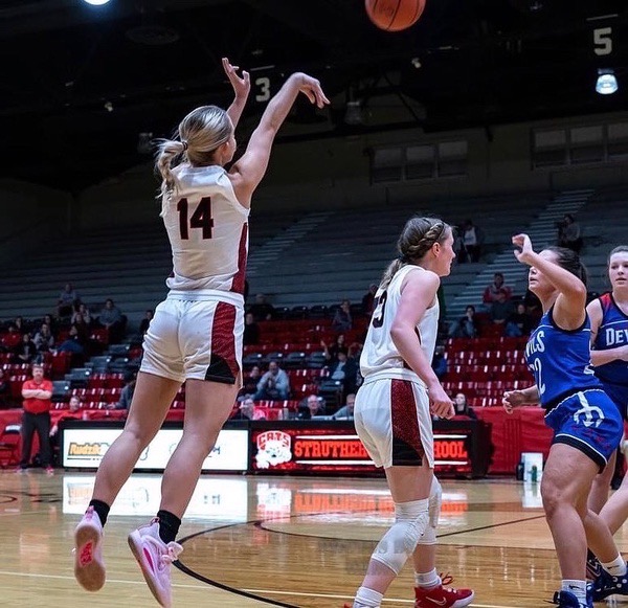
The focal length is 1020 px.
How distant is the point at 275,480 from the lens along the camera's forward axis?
14.8 meters

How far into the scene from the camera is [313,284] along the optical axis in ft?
82.7

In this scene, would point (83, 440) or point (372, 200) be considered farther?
point (372, 200)

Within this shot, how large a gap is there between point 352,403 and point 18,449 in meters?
6.63

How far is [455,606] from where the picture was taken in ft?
15.1

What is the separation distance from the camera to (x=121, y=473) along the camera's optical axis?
4.08 meters

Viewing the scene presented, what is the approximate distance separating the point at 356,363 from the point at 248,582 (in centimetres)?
1191

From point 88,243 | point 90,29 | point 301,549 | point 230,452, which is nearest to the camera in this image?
point 301,549

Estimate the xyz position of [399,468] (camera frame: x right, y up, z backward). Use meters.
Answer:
(0.36, -0.69, -4.32)

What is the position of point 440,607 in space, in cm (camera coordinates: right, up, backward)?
(57, -137, -461)

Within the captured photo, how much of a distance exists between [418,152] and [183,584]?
2378 cm

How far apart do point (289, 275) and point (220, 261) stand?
21.9 m

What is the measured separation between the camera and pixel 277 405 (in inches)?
685

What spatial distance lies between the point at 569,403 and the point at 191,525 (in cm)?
465

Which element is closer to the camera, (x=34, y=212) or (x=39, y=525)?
(x=39, y=525)

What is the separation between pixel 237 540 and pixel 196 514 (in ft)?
6.89

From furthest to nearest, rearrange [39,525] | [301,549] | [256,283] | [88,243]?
[88,243]
[256,283]
[39,525]
[301,549]

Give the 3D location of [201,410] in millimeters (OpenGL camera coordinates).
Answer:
(-438, -416, -3984)

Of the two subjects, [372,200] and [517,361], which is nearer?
[517,361]

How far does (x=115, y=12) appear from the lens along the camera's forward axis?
703 inches

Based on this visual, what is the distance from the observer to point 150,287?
1067 inches

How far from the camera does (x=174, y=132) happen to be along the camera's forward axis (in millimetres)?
4699

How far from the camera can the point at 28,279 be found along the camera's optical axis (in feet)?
96.1
